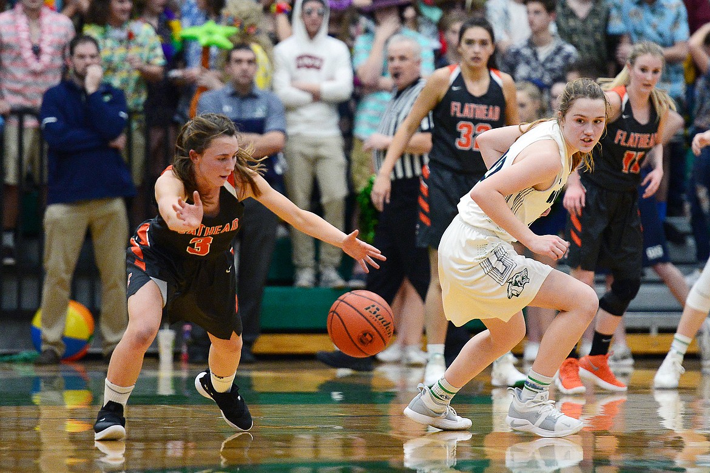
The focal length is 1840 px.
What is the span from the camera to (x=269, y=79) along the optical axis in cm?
1725

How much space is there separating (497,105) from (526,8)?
20.1 feet

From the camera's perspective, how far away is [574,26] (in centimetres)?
1850

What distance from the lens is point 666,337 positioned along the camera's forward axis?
698 inches

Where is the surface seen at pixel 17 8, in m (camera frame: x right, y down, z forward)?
(-3.04, -2.05, 16.56)

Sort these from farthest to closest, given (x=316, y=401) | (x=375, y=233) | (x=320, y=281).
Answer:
(x=320, y=281) > (x=375, y=233) > (x=316, y=401)

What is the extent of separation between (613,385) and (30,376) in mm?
4336

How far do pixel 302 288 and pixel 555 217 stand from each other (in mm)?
2498

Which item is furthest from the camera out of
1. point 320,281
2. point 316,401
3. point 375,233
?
point 320,281

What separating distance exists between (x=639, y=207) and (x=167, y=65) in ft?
17.6

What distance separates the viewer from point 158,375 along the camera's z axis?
14094 mm

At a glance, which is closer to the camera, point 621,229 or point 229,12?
point 621,229

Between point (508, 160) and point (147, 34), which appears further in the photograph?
point (147, 34)

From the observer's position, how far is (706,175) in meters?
17.5

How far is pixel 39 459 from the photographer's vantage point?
7.21 meters

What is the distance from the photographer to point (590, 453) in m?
7.62

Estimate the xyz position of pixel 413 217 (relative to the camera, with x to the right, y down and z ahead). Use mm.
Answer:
(455, -146, 14297)

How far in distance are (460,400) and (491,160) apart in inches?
85.5

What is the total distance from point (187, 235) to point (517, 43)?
9.90 m

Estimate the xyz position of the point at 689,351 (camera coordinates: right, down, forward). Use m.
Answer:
(3.25, 1.12, 17.91)

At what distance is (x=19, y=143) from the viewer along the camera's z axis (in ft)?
53.9

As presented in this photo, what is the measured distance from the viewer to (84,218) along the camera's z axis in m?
15.9

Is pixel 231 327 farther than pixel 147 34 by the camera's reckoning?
No
